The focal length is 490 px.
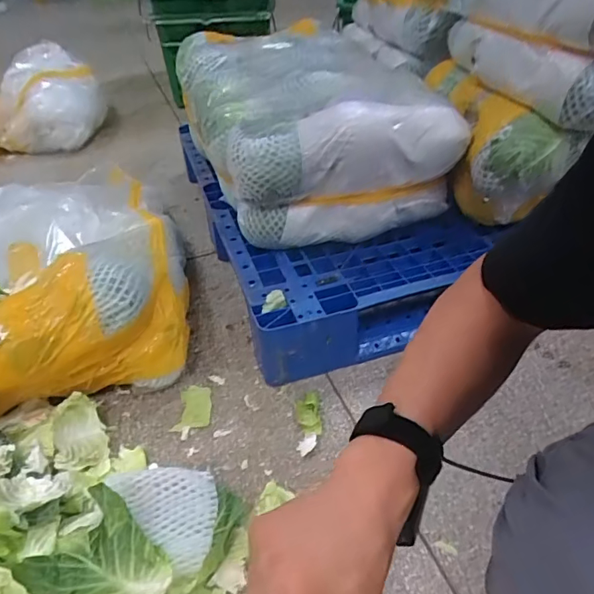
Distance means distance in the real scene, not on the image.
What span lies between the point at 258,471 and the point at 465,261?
0.52m

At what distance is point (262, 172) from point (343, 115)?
0.15m

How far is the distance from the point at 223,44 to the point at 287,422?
70.3cm

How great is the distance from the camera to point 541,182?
2.546 ft

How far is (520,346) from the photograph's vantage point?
43.1 centimetres

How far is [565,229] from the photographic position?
0.35m

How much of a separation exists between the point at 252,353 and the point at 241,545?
1.205ft

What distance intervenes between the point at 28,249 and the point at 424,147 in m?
0.70

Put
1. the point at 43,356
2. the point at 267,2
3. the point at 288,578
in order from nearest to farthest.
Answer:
1. the point at 288,578
2. the point at 43,356
3. the point at 267,2

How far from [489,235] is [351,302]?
30.7cm

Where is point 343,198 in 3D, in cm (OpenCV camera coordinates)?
(8.1, -17.3, 85.8)

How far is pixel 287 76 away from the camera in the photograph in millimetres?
853

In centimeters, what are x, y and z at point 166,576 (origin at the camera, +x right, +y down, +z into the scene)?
(-16.1, 34.5, 60.5)

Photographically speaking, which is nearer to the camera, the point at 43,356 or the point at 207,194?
the point at 43,356

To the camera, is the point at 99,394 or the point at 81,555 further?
the point at 99,394

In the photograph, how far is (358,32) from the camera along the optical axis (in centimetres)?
110.5

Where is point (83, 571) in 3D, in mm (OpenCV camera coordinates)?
(-263, 339, 604)

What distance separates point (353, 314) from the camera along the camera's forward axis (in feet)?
2.73

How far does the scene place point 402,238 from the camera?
0.95m

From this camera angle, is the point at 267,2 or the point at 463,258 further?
the point at 267,2

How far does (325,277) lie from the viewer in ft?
2.93

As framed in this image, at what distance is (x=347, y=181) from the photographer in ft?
2.73

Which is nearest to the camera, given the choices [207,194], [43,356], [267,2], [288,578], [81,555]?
[288,578]
